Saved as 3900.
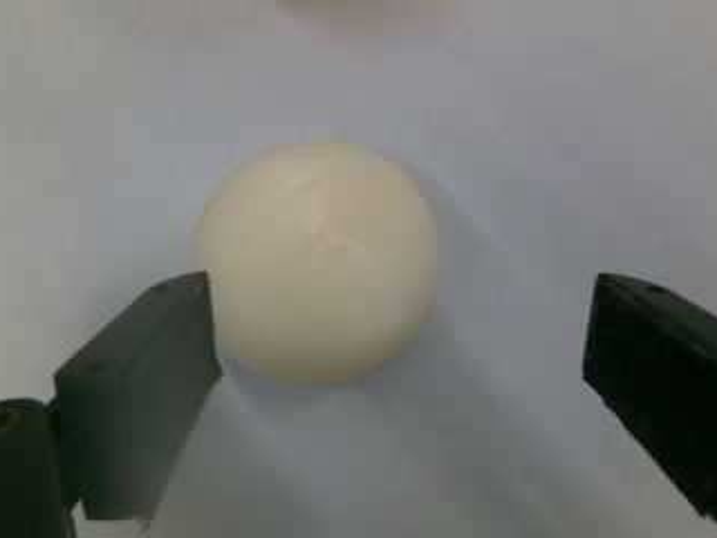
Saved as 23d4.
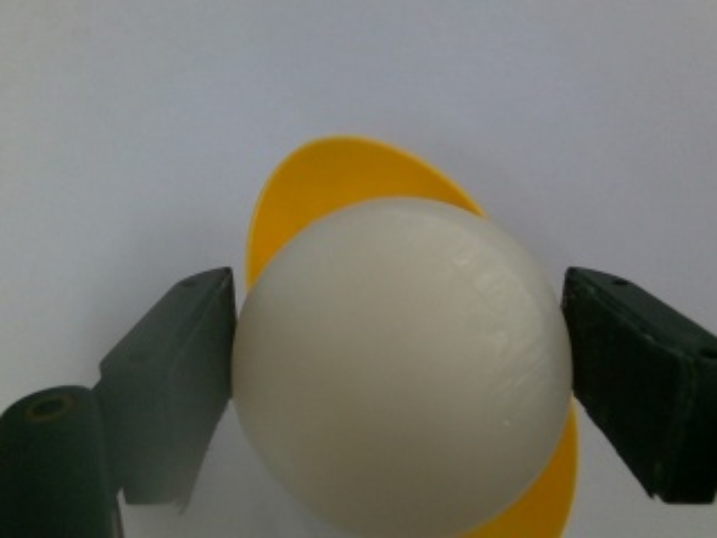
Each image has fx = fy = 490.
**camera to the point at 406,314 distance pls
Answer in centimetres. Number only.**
8.1

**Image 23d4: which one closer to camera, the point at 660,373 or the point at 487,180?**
point at 660,373

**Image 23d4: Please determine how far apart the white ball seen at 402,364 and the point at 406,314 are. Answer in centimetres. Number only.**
0.8

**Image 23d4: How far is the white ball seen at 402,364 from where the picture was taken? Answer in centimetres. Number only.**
8.0

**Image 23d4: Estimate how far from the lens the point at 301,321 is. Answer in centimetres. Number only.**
8.4

